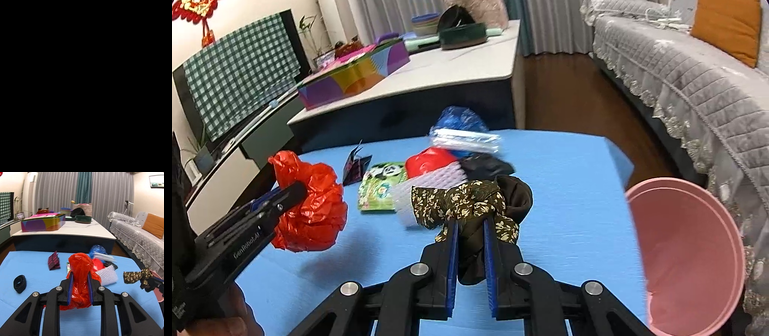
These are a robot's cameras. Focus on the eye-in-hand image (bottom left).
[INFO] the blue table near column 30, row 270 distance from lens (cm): 25.4
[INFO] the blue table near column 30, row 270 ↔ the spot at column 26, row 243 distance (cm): 18.2
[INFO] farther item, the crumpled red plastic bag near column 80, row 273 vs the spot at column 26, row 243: spot at column 26, row 243
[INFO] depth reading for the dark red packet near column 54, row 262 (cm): 27.5
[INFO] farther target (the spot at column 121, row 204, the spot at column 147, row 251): spot at column 121, row 204
